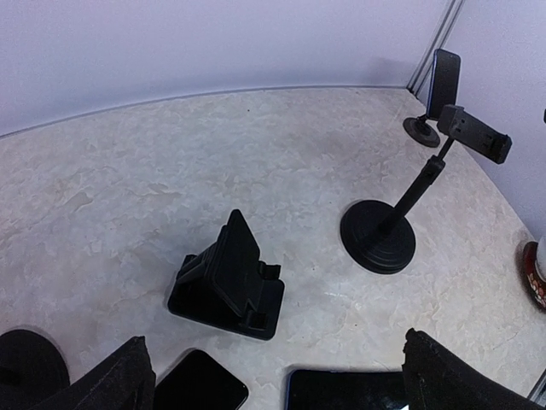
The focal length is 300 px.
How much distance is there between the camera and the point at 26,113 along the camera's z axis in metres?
0.40

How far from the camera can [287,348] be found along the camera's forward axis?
288 millimetres

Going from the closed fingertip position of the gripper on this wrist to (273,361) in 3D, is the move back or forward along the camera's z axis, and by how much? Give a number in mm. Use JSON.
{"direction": "forward", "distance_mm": 183}

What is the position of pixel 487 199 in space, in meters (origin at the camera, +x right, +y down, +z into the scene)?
(0.438, -0.012, 0.513)

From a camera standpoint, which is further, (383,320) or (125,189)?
(125,189)

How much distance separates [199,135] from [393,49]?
1.745 feet

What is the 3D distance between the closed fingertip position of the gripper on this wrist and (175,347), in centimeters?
21.8

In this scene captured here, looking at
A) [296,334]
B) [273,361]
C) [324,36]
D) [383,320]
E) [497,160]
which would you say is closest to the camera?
[497,160]

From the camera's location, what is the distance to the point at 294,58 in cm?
57.3

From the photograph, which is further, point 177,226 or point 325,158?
point 325,158

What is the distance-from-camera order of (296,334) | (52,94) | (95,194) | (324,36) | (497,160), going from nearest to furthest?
(497,160)
(296,334)
(95,194)
(52,94)
(324,36)

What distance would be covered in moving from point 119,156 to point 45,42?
242 millimetres

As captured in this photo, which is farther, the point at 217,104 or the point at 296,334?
the point at 217,104

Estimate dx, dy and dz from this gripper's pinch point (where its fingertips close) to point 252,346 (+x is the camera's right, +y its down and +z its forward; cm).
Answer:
(-2.3, 9.2, 18.9)

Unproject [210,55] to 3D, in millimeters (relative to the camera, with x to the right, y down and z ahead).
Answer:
(-117, -273, 499)

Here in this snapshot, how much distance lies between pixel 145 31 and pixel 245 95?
222mm

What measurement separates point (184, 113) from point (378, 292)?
1.340 feet

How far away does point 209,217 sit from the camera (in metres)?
0.37

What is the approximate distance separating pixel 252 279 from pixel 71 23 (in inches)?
18.23

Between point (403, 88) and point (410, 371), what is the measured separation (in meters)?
0.87

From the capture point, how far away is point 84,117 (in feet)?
1.43

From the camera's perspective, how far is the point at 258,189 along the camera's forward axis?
411 millimetres

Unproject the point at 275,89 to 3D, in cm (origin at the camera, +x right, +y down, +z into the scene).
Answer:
(0.2, -23.5, 58.2)

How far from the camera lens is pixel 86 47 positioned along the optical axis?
37.9 cm

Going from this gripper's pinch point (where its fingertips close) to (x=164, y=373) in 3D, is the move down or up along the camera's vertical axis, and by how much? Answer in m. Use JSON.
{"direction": "down", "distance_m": 0.112}

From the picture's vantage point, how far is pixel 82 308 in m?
0.26

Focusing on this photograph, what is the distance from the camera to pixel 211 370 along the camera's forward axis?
10.00 inches
